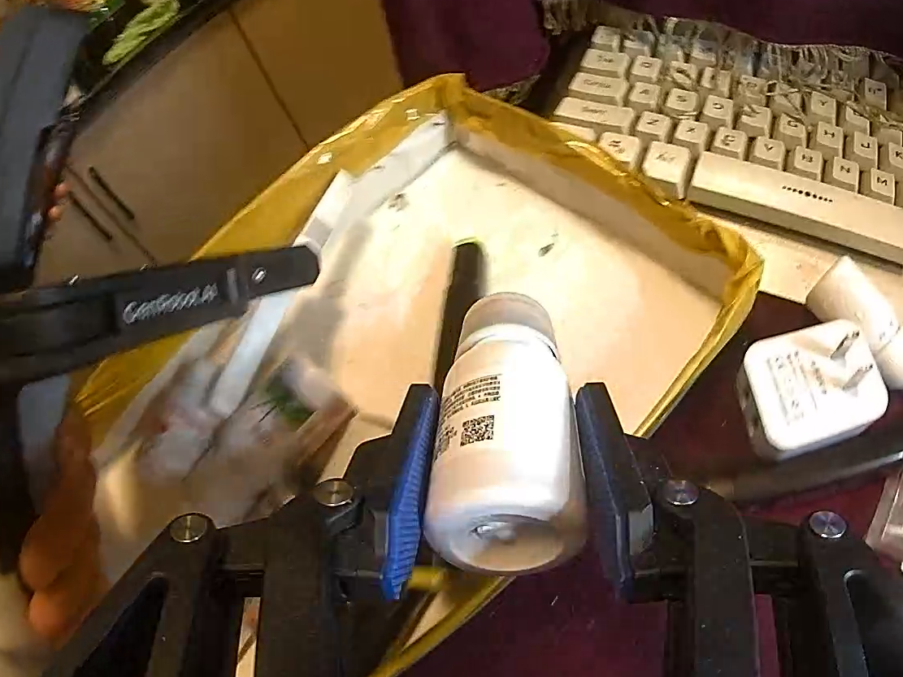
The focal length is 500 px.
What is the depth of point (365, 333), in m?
0.22
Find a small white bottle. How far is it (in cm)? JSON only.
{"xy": [504, 506], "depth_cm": 8.5}
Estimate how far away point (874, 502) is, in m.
0.13
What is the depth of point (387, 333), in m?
0.22
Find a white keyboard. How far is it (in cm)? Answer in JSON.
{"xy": [824, 168], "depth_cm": 19.6}
